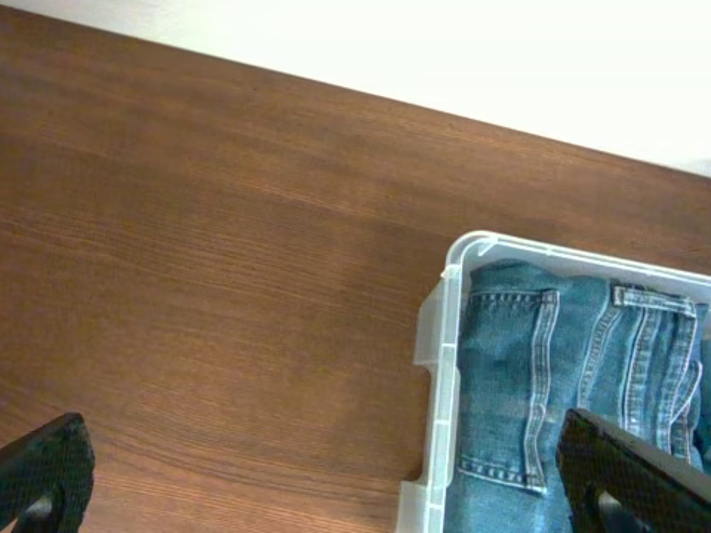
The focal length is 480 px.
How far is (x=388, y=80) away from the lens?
52.3 cm

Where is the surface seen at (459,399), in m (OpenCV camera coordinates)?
(0.076, 0.097, 0.358)

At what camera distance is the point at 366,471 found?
428 millimetres

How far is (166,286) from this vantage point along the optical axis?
0.45m

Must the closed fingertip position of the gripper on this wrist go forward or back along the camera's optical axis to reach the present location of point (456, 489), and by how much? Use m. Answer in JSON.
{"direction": "forward", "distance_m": 0.242}

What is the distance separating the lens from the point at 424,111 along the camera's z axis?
1.800ft

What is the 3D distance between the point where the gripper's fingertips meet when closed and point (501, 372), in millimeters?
291

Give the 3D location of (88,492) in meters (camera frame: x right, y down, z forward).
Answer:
(-0.053, 0.044, 0.091)

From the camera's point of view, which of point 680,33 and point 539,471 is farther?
point 680,33

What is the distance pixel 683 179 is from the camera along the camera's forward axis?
576 mm

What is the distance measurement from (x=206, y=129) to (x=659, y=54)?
43.2 centimetres

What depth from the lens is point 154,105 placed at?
498 millimetres

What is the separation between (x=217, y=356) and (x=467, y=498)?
24.1 centimetres

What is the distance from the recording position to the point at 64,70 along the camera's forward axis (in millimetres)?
494

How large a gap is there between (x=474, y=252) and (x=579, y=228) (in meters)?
0.23

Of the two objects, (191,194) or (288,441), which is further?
(191,194)

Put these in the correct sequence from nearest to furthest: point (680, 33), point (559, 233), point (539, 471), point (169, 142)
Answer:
point (539, 471) < point (680, 33) < point (169, 142) < point (559, 233)

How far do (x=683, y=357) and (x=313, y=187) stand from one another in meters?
0.35

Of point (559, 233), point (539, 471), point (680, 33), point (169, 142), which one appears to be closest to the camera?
point (539, 471)

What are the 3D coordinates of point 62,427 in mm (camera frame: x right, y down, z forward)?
(-53, 29, 83)

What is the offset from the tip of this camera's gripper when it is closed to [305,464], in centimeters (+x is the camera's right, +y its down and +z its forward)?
(-3.8, 14.0, 32.6)

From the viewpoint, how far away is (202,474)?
40.5cm

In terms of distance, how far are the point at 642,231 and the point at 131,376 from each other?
1.806ft

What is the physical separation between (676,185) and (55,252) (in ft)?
2.21

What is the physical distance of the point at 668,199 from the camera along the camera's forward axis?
1.854 ft

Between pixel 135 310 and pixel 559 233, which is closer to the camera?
pixel 135 310

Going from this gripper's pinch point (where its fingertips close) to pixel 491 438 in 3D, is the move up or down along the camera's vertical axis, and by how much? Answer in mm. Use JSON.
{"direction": "down", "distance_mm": 87}
